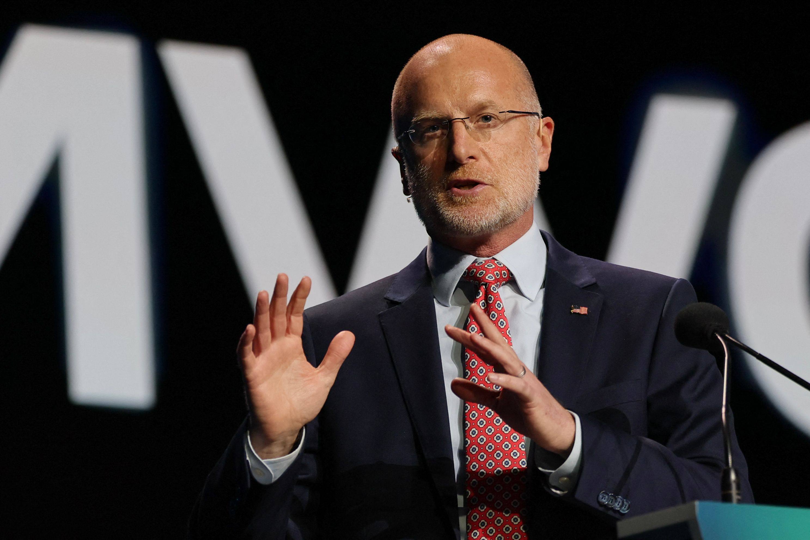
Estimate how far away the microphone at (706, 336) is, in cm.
360.1
